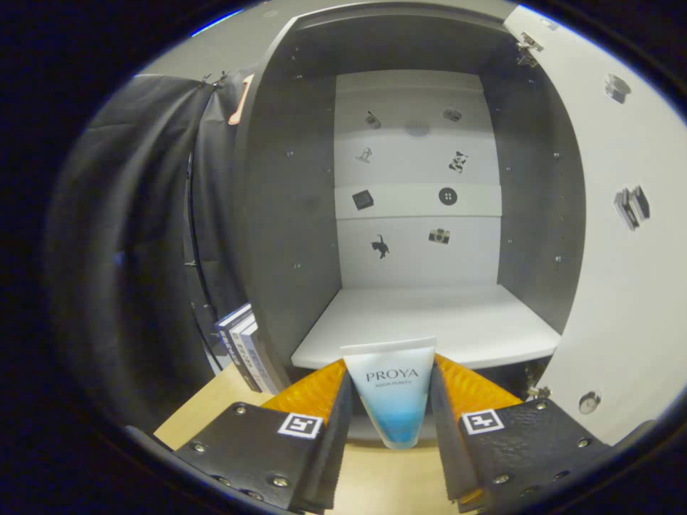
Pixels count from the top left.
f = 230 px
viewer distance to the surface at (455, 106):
11.7 cm
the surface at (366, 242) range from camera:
15.1 cm
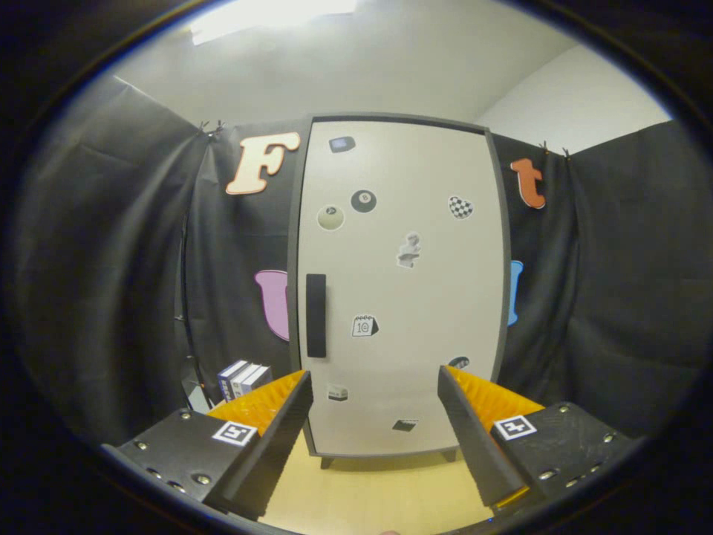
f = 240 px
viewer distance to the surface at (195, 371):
78.0 cm
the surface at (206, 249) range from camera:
82.3 cm
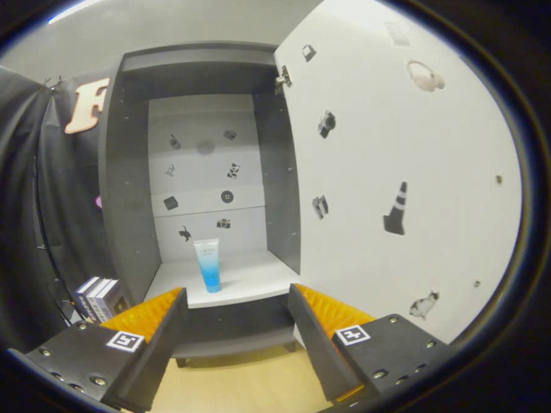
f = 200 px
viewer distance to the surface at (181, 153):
55.3 cm
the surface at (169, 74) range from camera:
33.1 cm
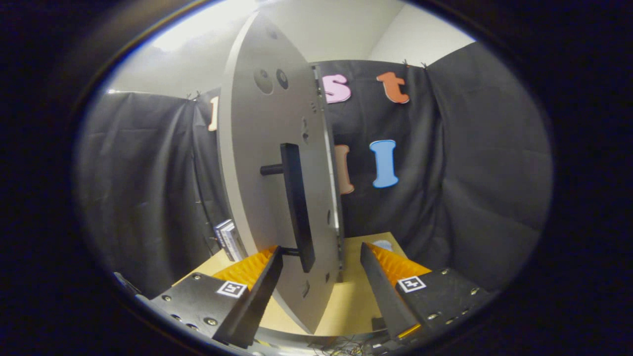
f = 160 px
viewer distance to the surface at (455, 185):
71.9 cm
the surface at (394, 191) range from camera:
88.9 cm
